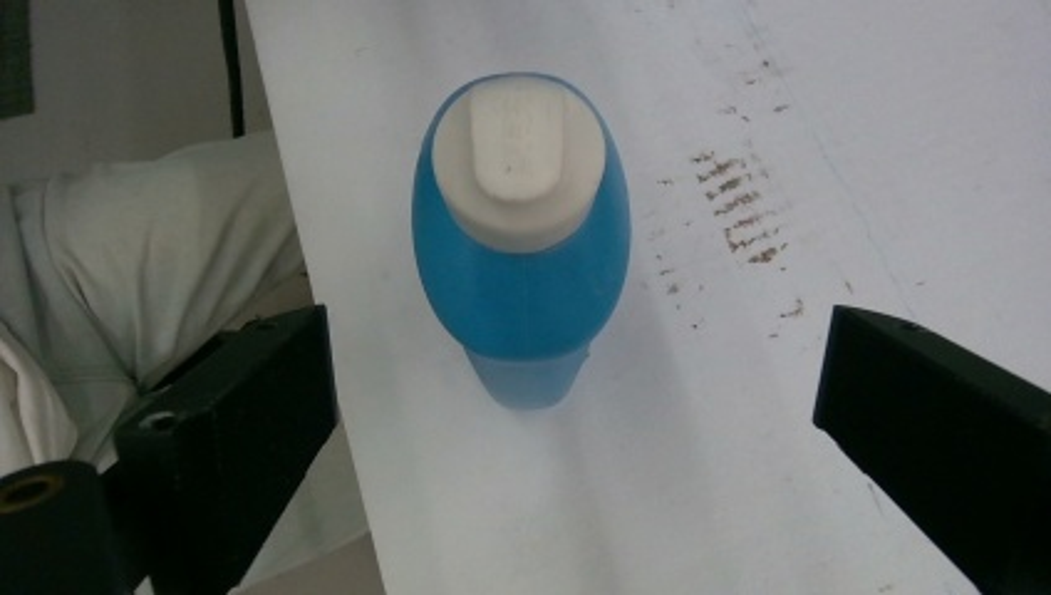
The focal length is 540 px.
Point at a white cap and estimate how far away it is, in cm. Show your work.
Pixel: (519, 142)
Edges: (518, 75), (518, 251)
Size in pixels = 251 - 75 = 176 px
Physical size ~ 3.2 cm
Depth = focal length * physical size / size in pixels = 540 * 3.2 / 176 = 9.8 cm
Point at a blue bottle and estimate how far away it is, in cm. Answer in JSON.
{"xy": [519, 192], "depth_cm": 8.9}
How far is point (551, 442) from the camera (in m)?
0.268
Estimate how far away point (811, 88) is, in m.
0.321
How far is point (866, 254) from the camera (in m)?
0.293
